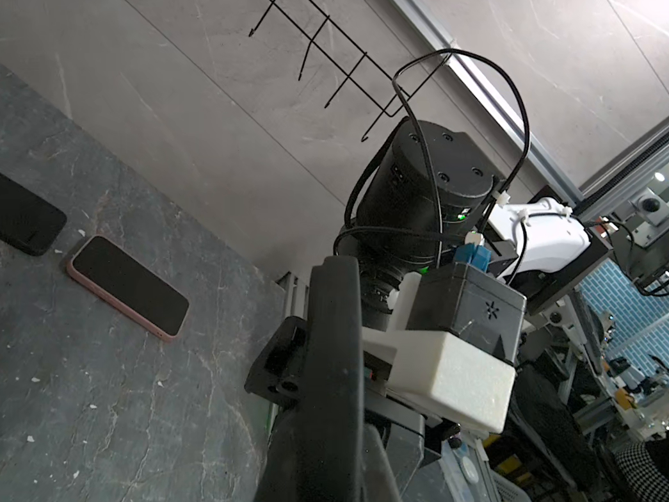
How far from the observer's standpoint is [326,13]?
2.077ft

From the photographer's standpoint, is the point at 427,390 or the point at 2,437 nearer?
the point at 427,390

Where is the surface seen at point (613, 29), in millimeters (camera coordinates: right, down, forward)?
(432, -324, 652)

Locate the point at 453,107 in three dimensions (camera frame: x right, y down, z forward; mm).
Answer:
(198, -226, 708)

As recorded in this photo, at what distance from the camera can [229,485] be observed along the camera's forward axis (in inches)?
19.14

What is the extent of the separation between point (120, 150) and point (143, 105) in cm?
9.2

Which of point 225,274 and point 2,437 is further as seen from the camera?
point 225,274

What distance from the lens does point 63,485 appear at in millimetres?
369

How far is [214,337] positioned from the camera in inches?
23.87

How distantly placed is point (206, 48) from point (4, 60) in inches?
12.95

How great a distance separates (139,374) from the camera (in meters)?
0.484

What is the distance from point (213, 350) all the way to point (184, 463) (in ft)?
0.493

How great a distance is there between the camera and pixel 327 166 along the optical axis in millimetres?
760

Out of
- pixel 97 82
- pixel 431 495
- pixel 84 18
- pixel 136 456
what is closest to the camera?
pixel 136 456

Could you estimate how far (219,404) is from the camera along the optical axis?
54.2 centimetres

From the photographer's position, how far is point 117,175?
659 mm

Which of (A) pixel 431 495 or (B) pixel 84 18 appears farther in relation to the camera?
(A) pixel 431 495

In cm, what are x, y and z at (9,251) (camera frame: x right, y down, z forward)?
(-34.8, -0.1, 45.3)

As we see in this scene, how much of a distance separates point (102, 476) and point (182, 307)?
0.219 meters

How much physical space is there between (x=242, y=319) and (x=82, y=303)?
240 millimetres

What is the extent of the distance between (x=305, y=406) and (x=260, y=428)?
537 millimetres

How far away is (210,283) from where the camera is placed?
0.668m

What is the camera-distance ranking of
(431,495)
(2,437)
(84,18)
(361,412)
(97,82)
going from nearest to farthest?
(361,412), (2,437), (84,18), (97,82), (431,495)
